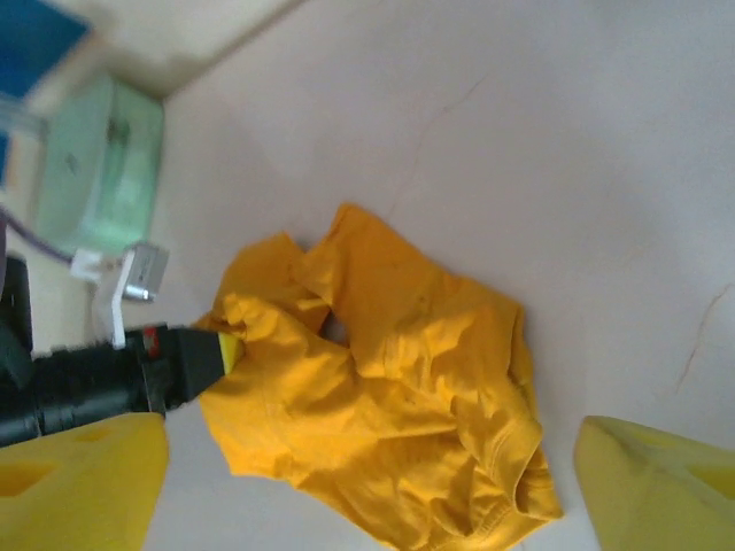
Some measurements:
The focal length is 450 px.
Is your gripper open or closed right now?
My gripper is open.
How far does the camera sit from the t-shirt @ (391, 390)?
The t-shirt @ (391, 390) has a depth from the camera of 36.5 centimeters.
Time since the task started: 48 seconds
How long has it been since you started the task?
It has been 48 seconds since the task started.
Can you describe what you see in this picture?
A crumpled yellow-orange cloth lies on a pale surface, with a black robot arm reaching in from the left and a blurry pale green box-like object in the upper left.
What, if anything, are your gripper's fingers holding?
They aren't holding anything.
